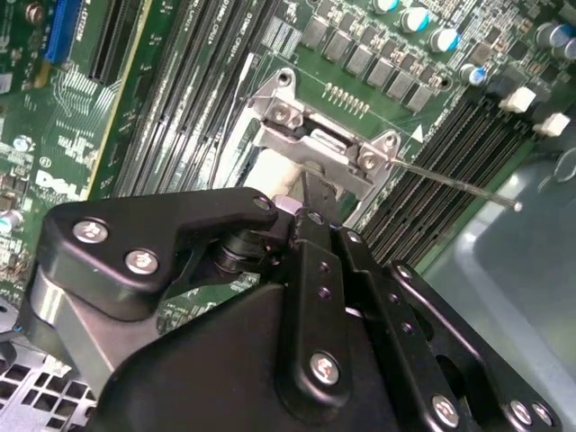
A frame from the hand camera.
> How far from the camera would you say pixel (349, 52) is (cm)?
14.7
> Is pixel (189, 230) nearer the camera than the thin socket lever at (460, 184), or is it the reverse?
pixel (189, 230)
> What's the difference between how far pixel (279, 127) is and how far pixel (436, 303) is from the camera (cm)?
4.7
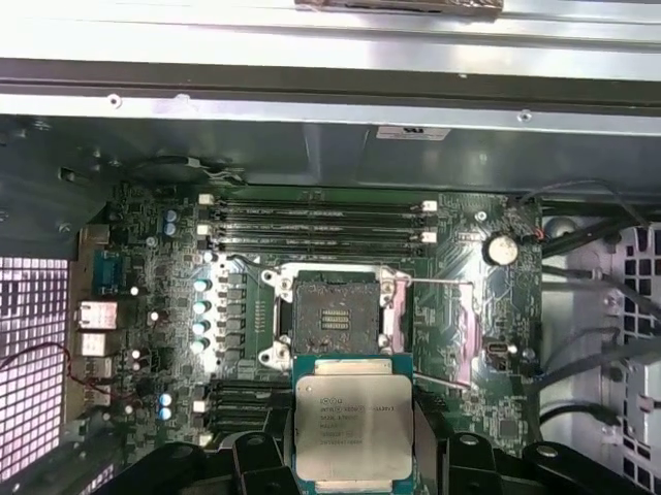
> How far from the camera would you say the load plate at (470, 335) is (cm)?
28.2
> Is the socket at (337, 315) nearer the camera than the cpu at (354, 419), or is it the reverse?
cpu
